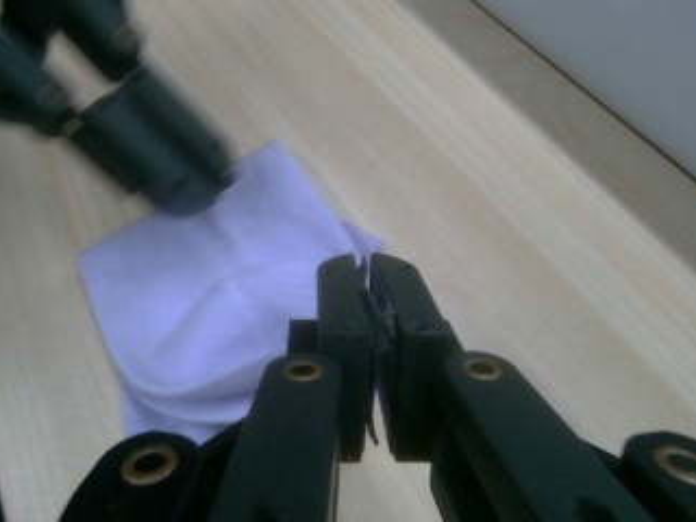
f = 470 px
<question>Which object has the greater depth, the spot at pixel x=227, y=473 or the spot at pixel x=590, y=231? Answer in JSON.</question>
<answer>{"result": "spot at pixel x=590, y=231"}</answer>
<question>What is the distance between the camera and the spot at pixel x=675, y=392, in cm? Answer in JSON.</question>
<answer>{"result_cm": 15.3}</answer>
<question>what is distance of the spot at pixel x=229, y=118 to the camera
[cm] Answer in JSON.</question>
<answer>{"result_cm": 20.3}</answer>
<question>what depth is the spot at pixel x=590, y=307 at
[cm] Answer in JSON.</question>
<answer>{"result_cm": 16.5}</answer>
<question>Does the spot at pixel x=386, y=135 lie farther from the camera than the spot at pixel x=394, y=499? Answer in JSON.</question>
<answer>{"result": true}</answer>
